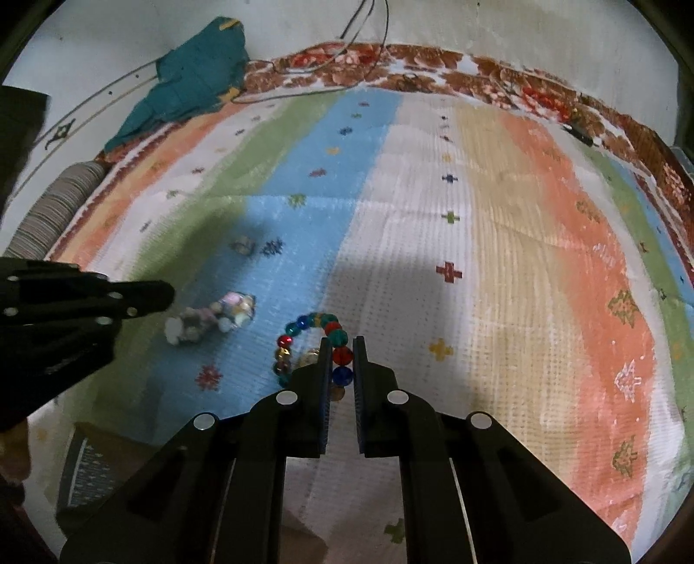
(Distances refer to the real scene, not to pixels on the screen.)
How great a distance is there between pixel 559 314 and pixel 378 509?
18.0 centimetres

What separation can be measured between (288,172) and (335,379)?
24.7cm

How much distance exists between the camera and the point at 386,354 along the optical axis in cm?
15.7

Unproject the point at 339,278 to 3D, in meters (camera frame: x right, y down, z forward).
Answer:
(-0.005, -0.003, 0.191)

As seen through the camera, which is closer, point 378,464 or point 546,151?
point 378,464

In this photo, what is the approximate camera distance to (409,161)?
0.273 metres

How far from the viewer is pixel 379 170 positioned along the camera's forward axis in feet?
0.875

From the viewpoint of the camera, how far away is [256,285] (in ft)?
0.642

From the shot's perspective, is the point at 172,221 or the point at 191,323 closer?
the point at 191,323

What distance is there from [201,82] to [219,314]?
2.515ft

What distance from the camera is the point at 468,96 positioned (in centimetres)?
43.6

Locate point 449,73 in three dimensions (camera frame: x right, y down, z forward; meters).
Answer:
(0.266, -0.541, 0.492)

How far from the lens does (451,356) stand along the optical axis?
0.151 meters

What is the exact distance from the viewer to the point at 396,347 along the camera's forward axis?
6.23 inches

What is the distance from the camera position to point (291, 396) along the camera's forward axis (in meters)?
0.078

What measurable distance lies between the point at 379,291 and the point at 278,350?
0.078 metres

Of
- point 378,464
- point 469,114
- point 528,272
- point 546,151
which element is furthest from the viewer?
point 469,114

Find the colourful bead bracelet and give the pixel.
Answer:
(304, 343)

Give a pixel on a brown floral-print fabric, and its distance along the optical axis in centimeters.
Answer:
[434, 78], 48.5 centimeters

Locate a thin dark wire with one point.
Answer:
(304, 93)
